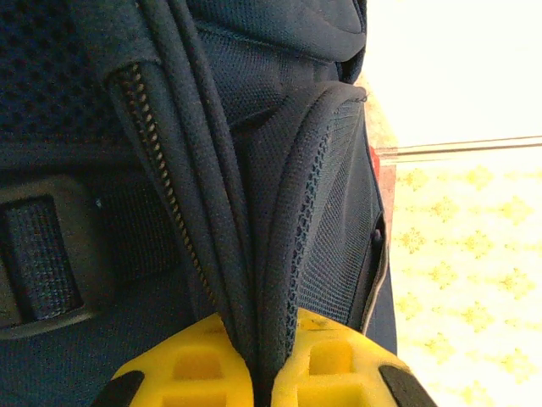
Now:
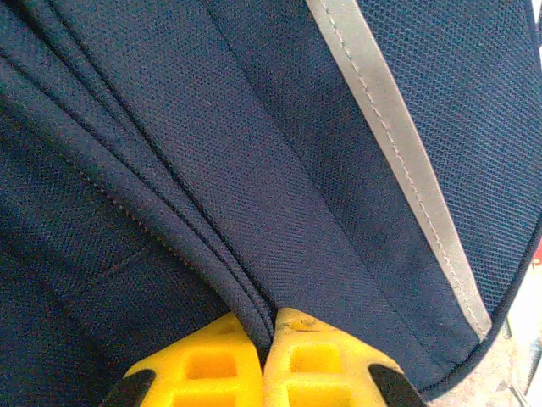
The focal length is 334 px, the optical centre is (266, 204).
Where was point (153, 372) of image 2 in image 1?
on the gripper
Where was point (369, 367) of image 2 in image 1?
on the gripper
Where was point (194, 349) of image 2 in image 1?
on the gripper
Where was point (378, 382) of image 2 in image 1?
on the gripper
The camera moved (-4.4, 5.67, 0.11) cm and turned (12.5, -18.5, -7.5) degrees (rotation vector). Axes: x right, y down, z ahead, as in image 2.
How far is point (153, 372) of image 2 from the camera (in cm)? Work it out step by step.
Same point in image 1: it moves with the camera, so can't triangulate
Depth by eye ≈ 6.2 cm
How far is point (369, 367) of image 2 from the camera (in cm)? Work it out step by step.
Same point in image 1: it moves with the camera, so can't triangulate
Depth by eye ≈ 6.2 cm
